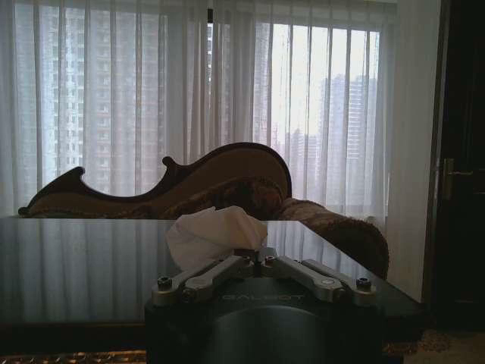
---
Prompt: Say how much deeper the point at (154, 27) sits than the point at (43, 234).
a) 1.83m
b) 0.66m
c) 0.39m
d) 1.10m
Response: a)

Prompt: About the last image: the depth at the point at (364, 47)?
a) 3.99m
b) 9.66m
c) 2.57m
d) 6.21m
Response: c)

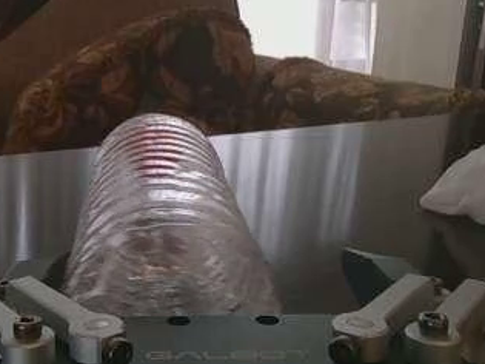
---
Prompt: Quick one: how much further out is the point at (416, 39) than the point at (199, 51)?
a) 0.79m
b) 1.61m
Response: a)

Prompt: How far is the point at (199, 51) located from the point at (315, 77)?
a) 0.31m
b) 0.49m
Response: a)

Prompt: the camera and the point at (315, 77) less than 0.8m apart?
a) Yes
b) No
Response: b)

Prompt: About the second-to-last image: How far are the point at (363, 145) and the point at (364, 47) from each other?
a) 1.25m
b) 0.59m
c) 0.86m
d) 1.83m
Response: c)

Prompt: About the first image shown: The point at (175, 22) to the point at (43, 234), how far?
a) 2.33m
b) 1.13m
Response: a)

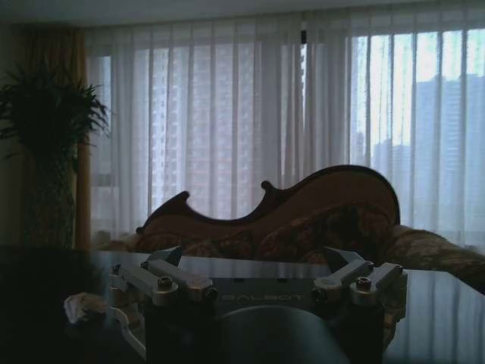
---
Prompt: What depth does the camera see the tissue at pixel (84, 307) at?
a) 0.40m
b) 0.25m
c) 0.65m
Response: a)

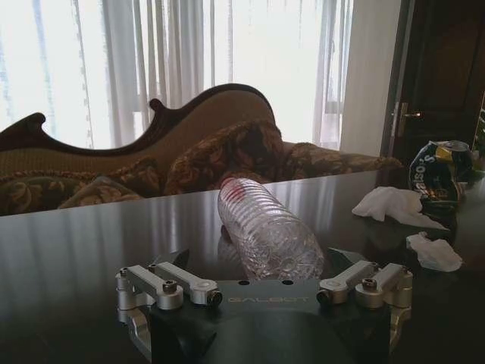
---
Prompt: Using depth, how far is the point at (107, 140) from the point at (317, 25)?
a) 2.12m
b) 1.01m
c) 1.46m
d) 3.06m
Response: a)

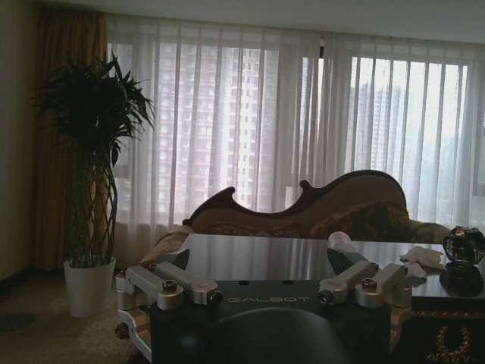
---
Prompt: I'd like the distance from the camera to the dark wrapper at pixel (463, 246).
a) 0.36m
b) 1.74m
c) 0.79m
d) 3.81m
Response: c)

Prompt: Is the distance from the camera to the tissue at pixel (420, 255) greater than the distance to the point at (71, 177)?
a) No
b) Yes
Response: a)

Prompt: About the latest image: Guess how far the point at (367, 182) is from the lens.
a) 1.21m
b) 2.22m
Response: b)

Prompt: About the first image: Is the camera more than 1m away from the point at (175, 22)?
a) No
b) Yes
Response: b)

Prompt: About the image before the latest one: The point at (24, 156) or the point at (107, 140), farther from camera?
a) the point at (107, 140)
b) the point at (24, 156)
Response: a)

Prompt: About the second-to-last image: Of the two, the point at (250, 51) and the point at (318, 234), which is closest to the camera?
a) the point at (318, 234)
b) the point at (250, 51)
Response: a)

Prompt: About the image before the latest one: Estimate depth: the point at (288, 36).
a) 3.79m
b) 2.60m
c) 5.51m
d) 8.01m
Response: b)

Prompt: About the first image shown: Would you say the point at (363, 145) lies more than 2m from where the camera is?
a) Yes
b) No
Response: a)

